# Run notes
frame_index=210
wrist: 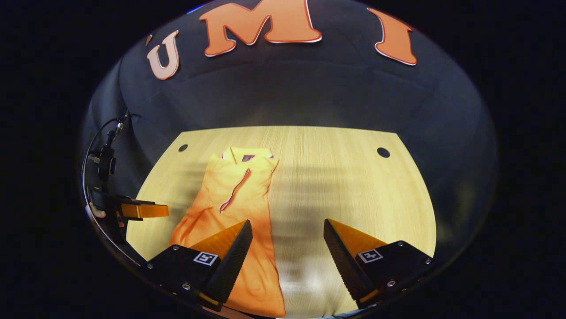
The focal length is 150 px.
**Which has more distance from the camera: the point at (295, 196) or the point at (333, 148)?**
The point at (333, 148).

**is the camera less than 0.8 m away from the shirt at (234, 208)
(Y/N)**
Y.

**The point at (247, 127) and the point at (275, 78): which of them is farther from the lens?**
The point at (247, 127).

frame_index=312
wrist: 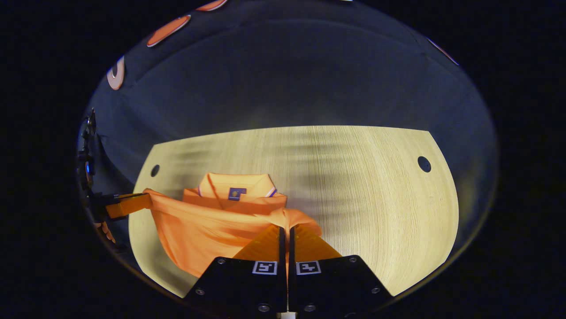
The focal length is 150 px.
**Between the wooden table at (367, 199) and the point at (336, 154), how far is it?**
~0.132 m.

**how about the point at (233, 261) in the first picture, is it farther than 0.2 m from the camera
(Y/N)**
N.

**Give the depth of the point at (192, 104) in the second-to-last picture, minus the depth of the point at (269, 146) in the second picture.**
0.139 m.

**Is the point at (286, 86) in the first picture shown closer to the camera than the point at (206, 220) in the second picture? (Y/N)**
N.

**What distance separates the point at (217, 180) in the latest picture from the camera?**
~0.294 m.

